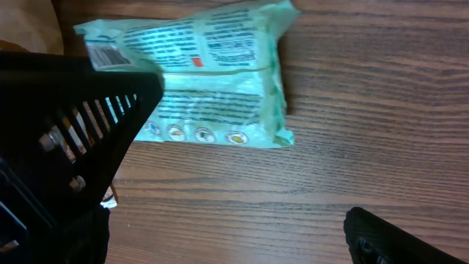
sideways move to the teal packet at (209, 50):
left: 0.011 m
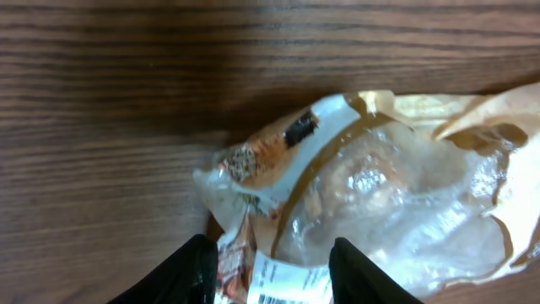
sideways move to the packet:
right: 0.055 m
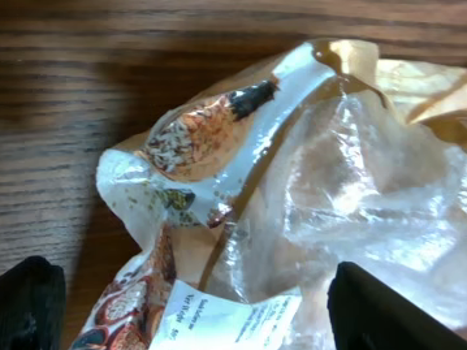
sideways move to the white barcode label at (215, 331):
right: 0.007 m
